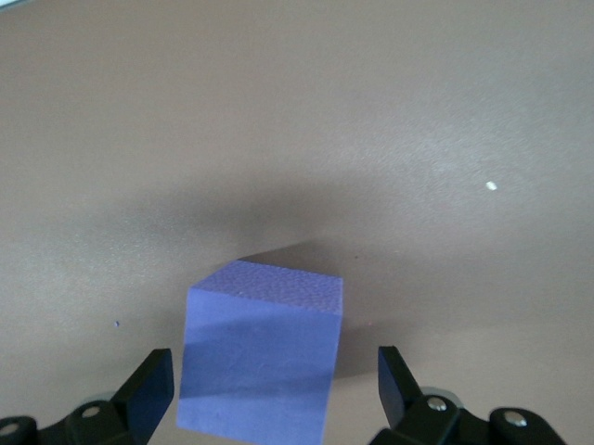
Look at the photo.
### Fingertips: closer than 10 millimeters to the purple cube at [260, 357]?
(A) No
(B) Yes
(A)

